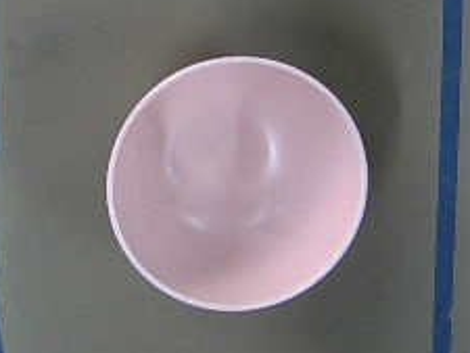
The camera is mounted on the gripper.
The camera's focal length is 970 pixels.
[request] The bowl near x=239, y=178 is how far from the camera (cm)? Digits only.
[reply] 49
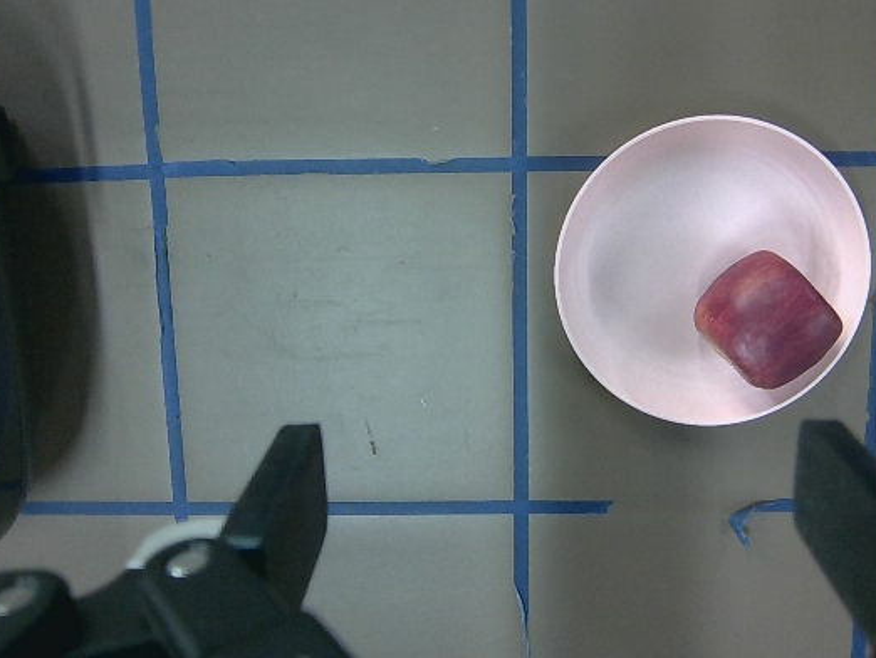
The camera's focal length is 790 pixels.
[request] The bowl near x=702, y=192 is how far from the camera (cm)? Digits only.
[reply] 51
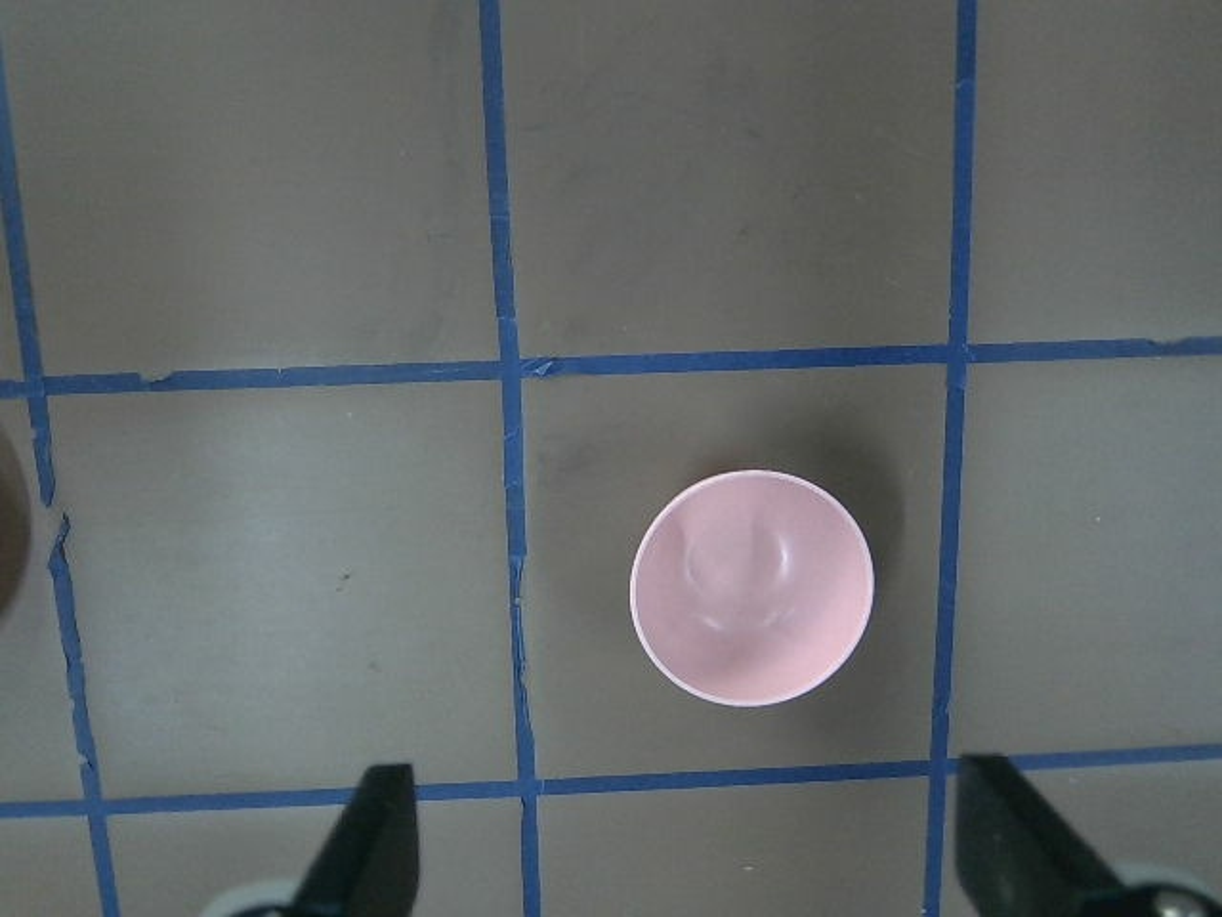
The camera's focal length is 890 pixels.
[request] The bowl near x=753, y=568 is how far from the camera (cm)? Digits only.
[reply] 48
